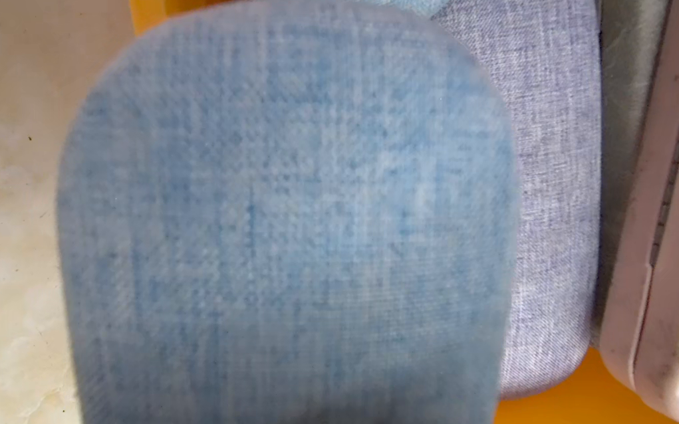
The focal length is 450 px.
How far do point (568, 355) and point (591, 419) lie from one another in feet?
0.074

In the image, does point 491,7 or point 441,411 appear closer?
point 441,411

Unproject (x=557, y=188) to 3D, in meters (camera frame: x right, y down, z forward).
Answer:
(0.072, -0.008, 0.162)

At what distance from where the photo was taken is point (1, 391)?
16.7cm

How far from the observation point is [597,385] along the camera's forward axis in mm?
197

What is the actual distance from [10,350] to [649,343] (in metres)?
0.232

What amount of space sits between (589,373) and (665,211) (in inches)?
2.93

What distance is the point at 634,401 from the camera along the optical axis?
0.192 m

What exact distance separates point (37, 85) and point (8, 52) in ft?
0.047

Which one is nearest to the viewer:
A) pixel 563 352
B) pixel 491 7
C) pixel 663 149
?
pixel 491 7

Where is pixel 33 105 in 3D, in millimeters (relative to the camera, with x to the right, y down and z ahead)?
(-114, -37, 149)

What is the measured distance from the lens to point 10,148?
15.0 centimetres

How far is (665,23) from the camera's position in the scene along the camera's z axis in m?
0.167

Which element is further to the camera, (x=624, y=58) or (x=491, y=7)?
(x=624, y=58)

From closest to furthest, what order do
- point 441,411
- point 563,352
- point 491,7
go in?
1. point 441,411
2. point 491,7
3. point 563,352

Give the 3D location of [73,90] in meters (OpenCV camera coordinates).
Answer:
(-0.099, -0.043, 0.152)

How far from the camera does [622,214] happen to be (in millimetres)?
180

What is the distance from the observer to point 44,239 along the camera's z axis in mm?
160

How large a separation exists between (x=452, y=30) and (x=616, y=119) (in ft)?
0.251

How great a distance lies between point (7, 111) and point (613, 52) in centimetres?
22.3

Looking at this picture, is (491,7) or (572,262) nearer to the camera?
(491,7)

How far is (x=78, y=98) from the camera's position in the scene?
153mm

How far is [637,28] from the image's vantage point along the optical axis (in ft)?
0.552
